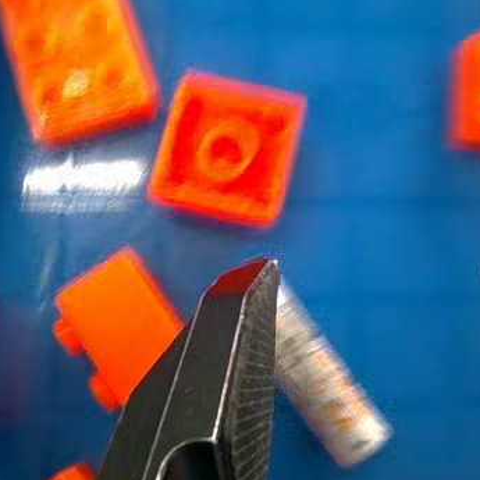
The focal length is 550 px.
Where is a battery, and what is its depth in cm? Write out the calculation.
Position in the image: (330, 386)
Opposite edges: (287, 396), (340, 358)
Size in pixels = sqrt((340 - 287)**2 + (396 - 358)**2) = 65 px
Actual size ~ 1.6 cm
Distance = focal length * actual size / size in pixels = 550 * 1.6 / 65 = 13.5 cm
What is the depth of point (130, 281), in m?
0.123
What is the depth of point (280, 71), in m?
0.158
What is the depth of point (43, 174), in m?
0.145
